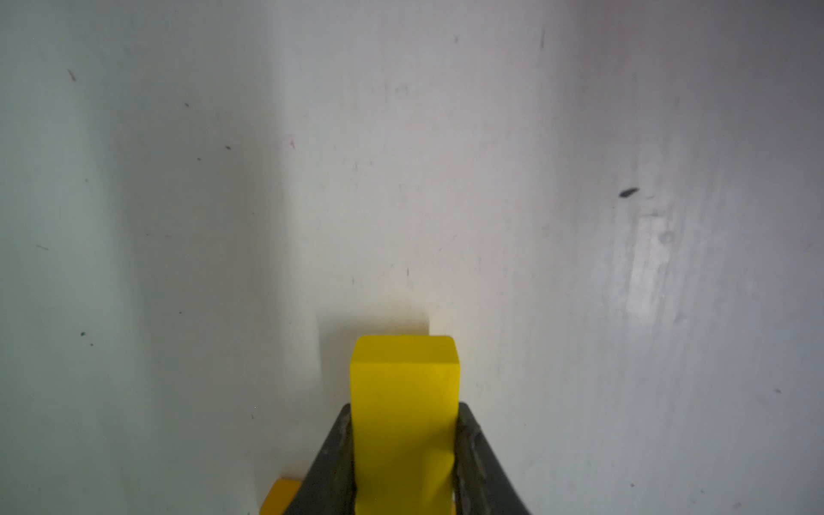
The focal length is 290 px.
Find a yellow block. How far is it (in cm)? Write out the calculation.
Position in the image: (404, 371)
Edges: (352, 425), (455, 425)
Size in the image = 455 - 352 = 103 px
Physical size: about 2.9 cm
Distance from the camera = focal length * physical size / size in the image = 290 * 2.9 / 103 = 8.2 cm
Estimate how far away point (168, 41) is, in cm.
9.3
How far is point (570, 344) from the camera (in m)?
0.095
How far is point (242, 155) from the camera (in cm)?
9.8
